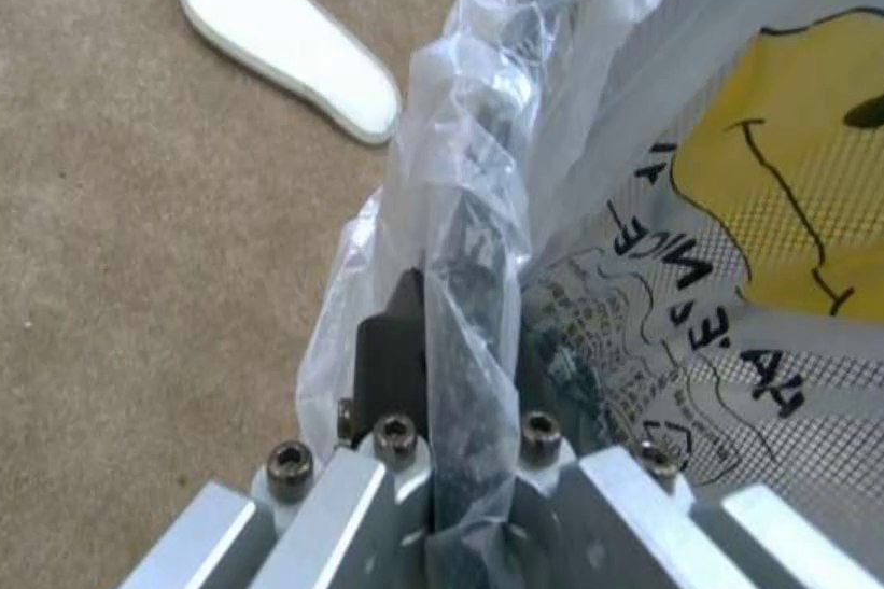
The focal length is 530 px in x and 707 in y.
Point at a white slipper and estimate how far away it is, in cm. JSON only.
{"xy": [241, 1], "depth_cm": 56.8}
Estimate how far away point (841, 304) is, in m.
0.196
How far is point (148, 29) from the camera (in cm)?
54.3
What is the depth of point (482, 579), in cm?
9.8
